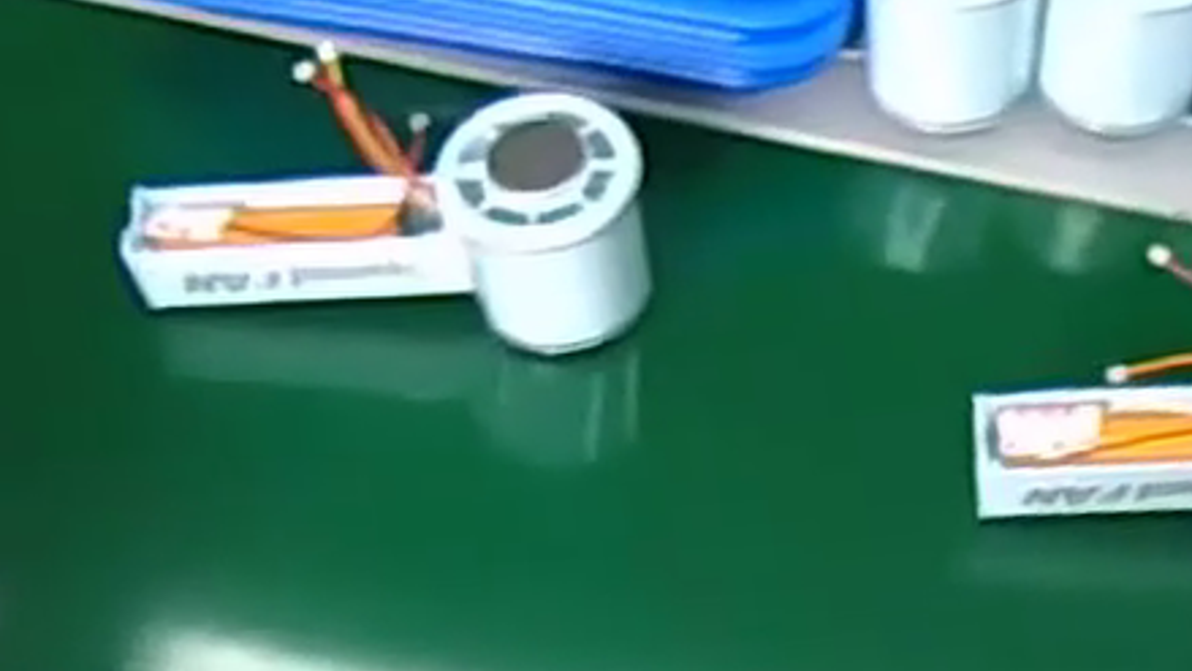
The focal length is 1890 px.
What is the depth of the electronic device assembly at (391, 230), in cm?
56.8
